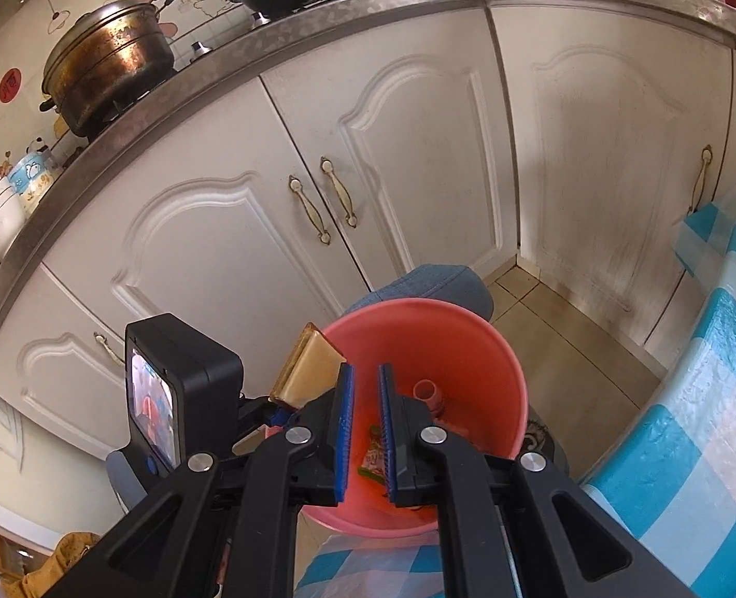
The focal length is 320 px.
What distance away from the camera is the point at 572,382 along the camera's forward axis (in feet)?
2.07

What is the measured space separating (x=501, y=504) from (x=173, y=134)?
1.452 feet

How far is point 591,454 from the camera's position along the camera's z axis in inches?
20.18

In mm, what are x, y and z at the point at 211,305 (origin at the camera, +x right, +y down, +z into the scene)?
(-252, 11, 472)

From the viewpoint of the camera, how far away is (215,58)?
0.25m

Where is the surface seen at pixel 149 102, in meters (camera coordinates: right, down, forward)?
(-0.247, -0.218, 0.244)

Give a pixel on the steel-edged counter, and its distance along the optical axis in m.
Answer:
(213, 69), 0.259 m

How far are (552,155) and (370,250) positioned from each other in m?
0.40

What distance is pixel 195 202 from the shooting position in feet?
1.21

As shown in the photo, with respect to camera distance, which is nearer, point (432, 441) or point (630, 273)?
point (432, 441)

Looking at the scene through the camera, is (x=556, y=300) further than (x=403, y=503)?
Yes

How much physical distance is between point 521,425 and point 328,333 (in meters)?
0.19

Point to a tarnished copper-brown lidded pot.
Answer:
[109,58]

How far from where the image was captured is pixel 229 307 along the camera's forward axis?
0.49 m

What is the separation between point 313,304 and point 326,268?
0.08 m

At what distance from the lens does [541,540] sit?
43 mm

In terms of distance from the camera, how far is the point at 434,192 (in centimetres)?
55.1

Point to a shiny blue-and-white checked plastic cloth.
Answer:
[705, 416]

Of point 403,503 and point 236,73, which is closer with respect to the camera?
point 403,503

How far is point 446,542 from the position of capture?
5.0 centimetres
